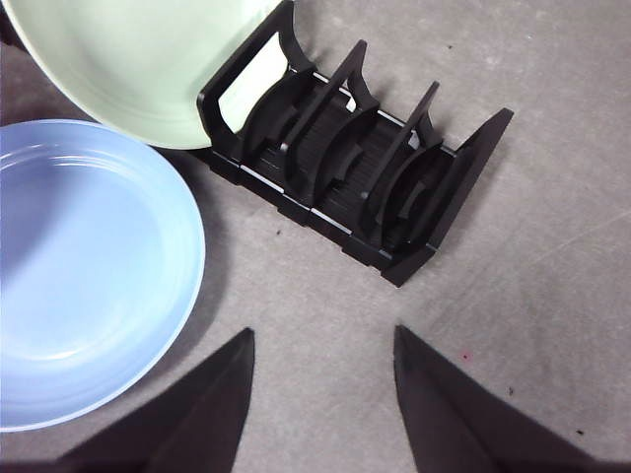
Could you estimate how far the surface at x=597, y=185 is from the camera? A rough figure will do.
15 inches
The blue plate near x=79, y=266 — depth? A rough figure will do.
12 inches
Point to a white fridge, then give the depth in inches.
No white fridge in view
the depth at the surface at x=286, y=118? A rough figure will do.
14 inches
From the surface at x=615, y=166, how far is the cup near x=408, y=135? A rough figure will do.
No cup visible
